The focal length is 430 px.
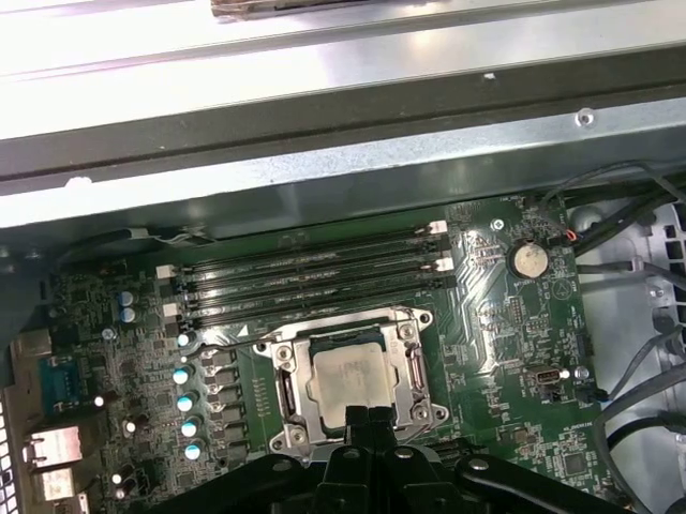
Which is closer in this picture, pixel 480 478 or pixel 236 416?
pixel 480 478

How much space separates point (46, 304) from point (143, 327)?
51mm

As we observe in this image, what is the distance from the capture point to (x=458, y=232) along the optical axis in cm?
24.7

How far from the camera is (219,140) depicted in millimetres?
93

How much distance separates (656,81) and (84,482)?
28.0cm

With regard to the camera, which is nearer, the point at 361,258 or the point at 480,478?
the point at 480,478

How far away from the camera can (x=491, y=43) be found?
11.03 inches

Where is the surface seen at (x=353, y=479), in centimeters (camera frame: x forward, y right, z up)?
(10.0, 0.3, -5.2)

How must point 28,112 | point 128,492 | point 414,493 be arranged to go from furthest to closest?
point 28,112, point 128,492, point 414,493

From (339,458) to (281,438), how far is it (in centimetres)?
13.6

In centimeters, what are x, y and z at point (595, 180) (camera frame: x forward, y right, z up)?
(25.5, 15.4, 4.9)

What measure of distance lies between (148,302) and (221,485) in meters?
0.16

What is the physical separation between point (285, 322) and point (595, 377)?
0.608ft

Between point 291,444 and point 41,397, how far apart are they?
0.434ft

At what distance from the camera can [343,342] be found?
23.8 centimetres

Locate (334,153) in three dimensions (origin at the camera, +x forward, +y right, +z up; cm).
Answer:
(9.5, -0.1, 2.4)

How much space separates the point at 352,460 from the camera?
0.11 meters

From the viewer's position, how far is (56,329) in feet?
0.71

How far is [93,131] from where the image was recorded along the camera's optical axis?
9.1 cm

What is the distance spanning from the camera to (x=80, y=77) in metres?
0.26

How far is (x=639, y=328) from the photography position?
0.874ft

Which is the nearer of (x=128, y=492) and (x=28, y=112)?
(x=128, y=492)

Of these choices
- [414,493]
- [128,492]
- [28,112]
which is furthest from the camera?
[28,112]
